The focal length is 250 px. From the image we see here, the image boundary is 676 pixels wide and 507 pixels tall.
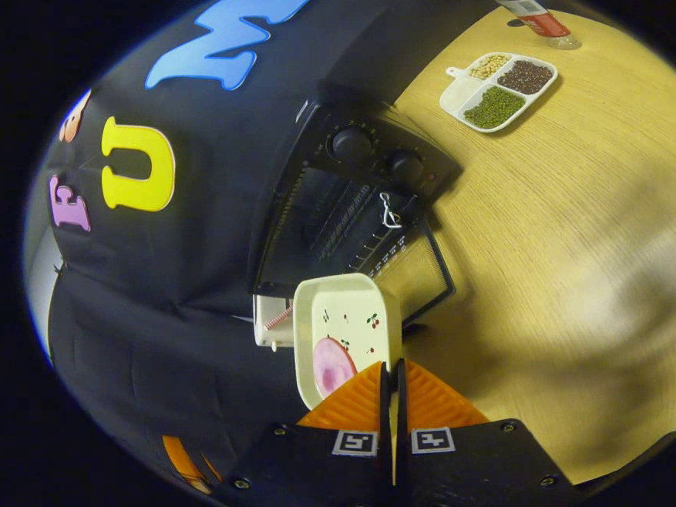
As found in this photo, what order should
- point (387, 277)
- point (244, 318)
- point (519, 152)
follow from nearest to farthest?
point (519, 152)
point (387, 277)
point (244, 318)

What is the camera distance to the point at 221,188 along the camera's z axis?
55.0 cm

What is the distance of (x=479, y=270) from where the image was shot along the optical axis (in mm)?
204

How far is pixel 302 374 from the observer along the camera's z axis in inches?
7.86

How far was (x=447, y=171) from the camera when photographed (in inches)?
9.57

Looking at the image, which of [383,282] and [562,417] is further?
[383,282]

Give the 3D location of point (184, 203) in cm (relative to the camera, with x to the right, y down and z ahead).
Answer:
(-42.0, -15.2, 55.8)

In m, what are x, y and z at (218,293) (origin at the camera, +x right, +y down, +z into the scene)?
(-0.476, 0.170, 0.881)

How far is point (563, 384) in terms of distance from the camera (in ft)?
0.318

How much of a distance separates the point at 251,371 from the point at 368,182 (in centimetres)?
102.9

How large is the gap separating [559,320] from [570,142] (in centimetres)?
17.4

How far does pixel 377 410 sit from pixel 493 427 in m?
0.050

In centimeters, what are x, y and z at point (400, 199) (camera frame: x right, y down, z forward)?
(6.9, -7.1, 26.9)

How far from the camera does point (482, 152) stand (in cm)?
21.7

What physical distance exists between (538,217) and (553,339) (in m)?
0.114

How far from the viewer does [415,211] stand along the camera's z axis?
262mm

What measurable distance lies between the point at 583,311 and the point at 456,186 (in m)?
0.204

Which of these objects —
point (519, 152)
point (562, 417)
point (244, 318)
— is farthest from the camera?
point (244, 318)

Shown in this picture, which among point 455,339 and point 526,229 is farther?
point 455,339

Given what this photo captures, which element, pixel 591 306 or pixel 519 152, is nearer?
pixel 591 306

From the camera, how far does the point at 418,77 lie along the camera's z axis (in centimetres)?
37.5

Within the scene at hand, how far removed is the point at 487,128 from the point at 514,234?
14.1 centimetres

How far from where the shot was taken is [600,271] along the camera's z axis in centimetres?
9.5
